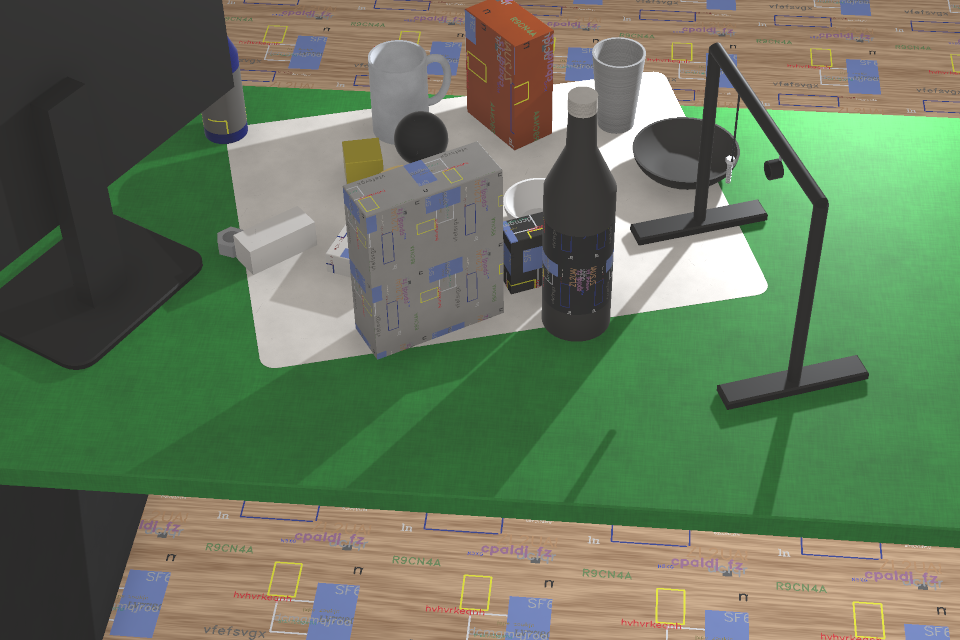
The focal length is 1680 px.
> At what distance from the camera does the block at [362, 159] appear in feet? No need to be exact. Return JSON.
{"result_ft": 7}
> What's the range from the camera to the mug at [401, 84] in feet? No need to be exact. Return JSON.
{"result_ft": 7}
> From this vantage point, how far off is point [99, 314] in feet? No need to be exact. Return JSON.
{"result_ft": 6}
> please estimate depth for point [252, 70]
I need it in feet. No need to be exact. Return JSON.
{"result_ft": 12}
